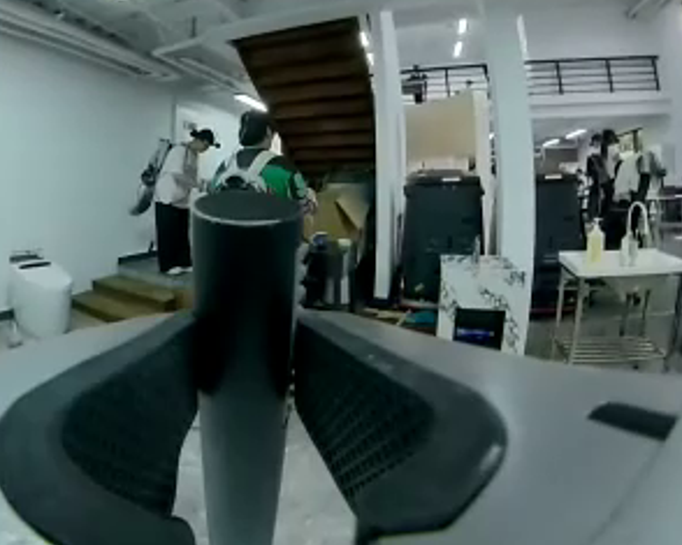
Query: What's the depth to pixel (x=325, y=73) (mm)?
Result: 3200 mm
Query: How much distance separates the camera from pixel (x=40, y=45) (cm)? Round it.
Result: 186 cm
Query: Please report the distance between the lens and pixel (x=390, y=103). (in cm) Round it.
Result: 277 cm
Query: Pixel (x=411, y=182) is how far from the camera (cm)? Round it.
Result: 274 cm
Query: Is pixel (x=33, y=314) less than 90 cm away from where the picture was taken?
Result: No
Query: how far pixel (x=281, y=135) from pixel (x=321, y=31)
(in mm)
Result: 1602 mm
